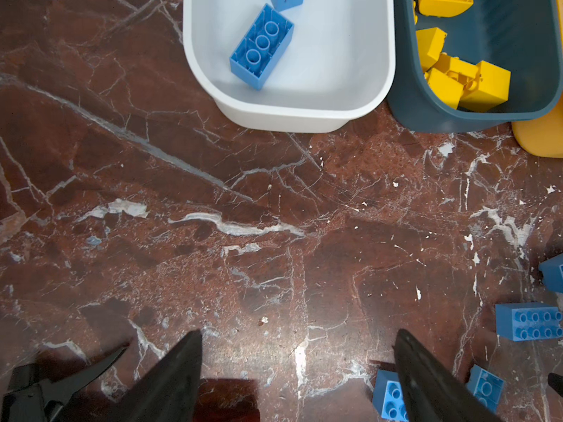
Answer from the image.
camera-nearest of the spot at pixel x=517, y=356 and the white tub at x=290, y=117:
The white tub at x=290, y=117
the spot at pixel x=230, y=253 observed depth:
228mm
the spot at pixel x=185, y=230 to the white tub at x=290, y=117 dist:
134mm
the spot at pixel x=554, y=272 camera depth:
250mm
